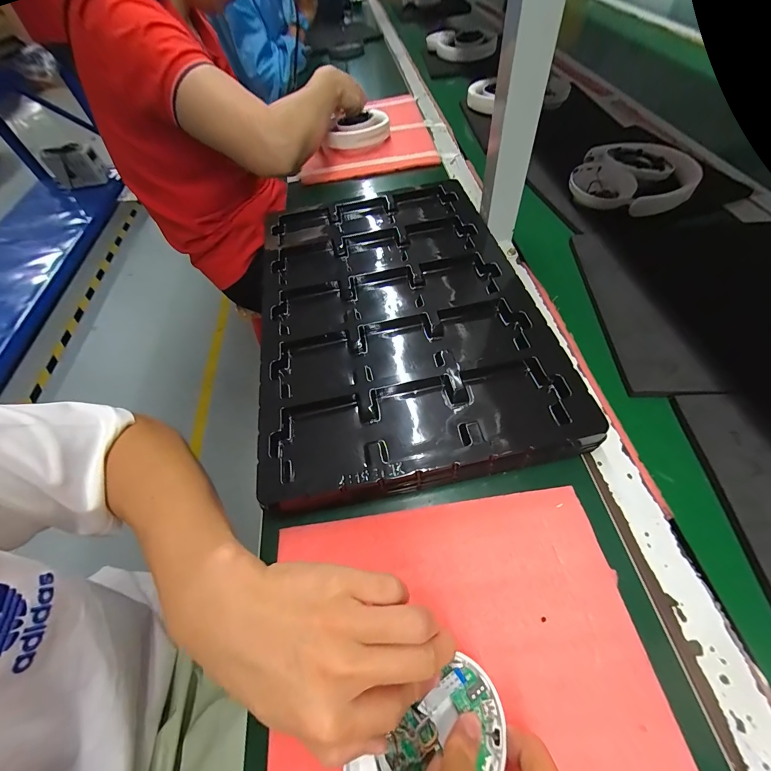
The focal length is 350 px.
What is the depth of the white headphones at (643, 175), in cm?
51.9
